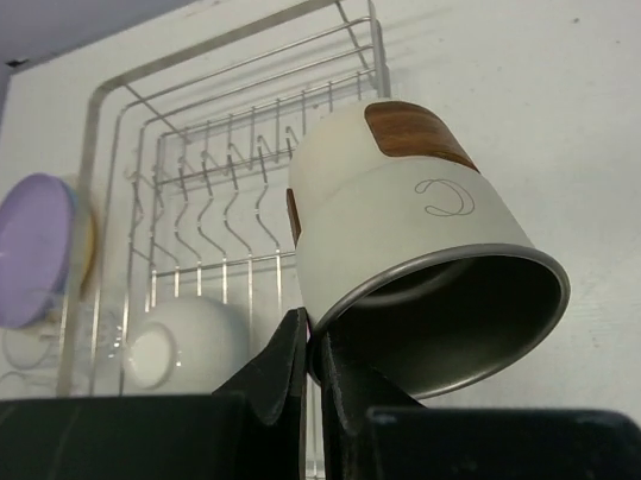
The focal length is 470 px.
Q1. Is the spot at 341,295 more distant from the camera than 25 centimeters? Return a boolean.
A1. false

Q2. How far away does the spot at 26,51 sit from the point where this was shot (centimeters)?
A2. approx. 78.1 centimeters

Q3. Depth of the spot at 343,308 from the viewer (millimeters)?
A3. approx. 116 millimeters

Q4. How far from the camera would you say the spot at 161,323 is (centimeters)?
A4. approx. 39.3 centimeters

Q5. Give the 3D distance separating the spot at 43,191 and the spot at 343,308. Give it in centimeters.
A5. approx. 61.3 centimeters

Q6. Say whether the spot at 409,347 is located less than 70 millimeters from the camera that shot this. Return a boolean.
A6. false

